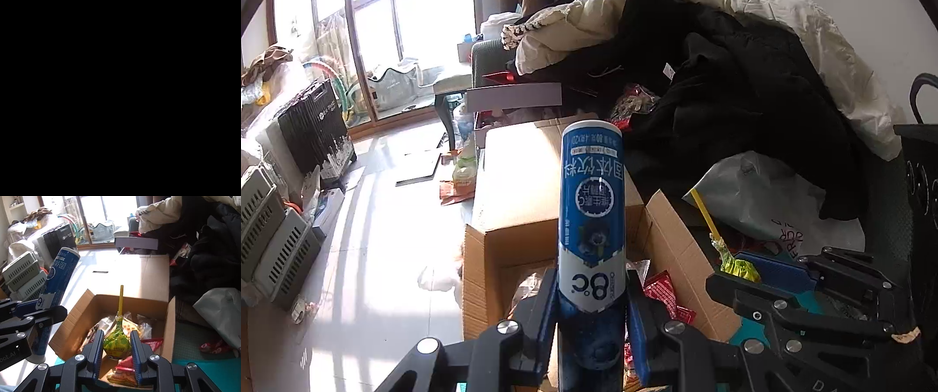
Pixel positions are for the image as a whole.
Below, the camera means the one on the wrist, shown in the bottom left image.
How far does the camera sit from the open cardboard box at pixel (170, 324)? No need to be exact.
26 centimeters
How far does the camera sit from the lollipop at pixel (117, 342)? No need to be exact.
10 centimeters
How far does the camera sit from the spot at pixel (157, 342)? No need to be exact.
28 centimeters
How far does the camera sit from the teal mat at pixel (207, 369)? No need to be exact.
23 centimeters
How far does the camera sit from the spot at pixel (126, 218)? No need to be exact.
249 centimeters
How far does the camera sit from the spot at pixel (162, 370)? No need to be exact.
6 centimeters
